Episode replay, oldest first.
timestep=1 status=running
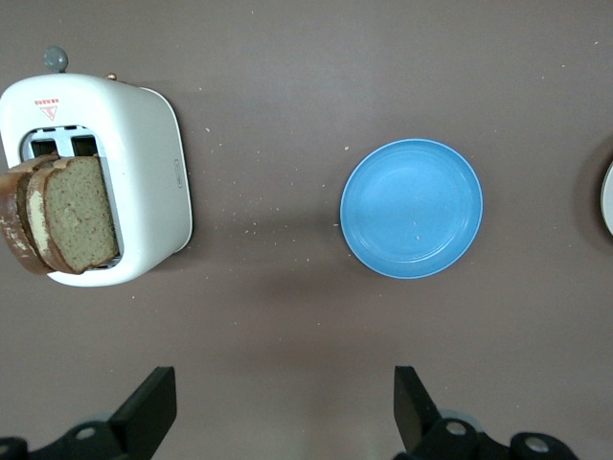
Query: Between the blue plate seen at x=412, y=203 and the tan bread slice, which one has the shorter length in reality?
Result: tan bread slice
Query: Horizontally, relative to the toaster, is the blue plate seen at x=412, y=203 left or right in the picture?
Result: right
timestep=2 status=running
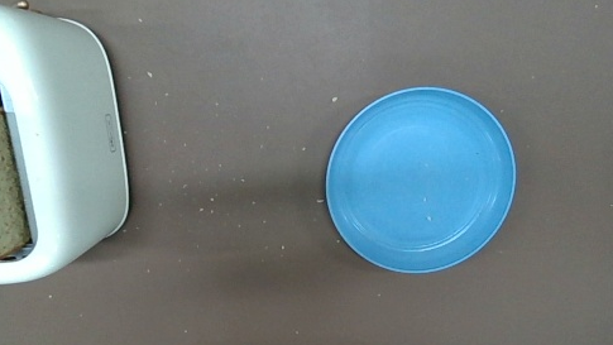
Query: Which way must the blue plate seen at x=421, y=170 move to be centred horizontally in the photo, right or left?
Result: left
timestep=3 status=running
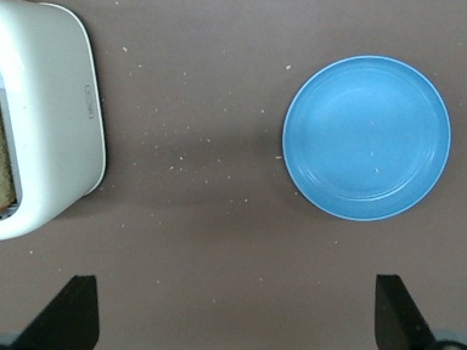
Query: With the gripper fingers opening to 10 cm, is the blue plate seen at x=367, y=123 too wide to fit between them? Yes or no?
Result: Yes
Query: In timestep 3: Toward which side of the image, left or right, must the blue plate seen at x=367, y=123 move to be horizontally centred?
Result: left
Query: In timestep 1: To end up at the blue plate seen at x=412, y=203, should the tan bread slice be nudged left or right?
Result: right
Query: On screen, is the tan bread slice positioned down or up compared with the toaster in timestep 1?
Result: down
